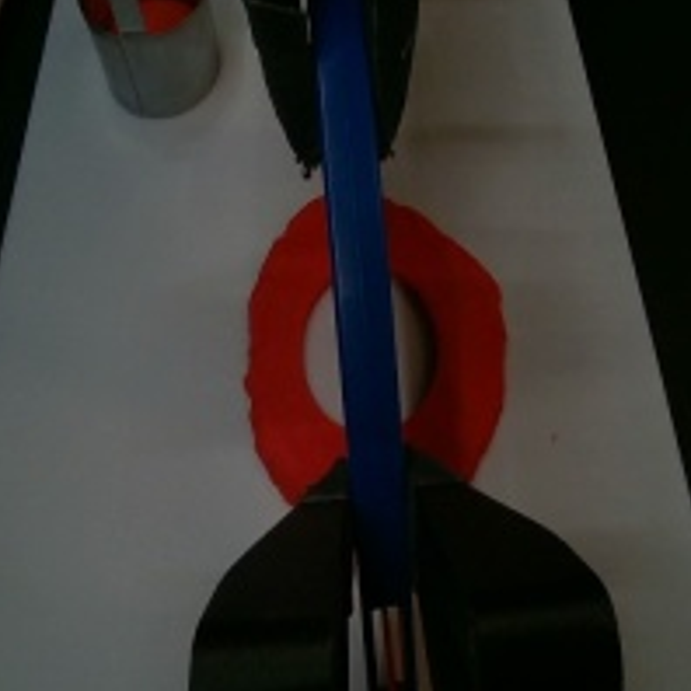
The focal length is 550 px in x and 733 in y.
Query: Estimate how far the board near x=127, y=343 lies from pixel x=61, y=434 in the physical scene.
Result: That's roughly 3.8 cm.
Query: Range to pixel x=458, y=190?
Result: The depth is 26.8 cm.
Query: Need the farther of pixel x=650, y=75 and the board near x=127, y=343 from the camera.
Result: Pixel x=650, y=75, by depth.
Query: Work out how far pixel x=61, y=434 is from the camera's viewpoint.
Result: That's 22.2 cm.
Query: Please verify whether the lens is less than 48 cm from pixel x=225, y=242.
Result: Yes
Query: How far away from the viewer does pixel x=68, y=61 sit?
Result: Close to 29.8 cm.
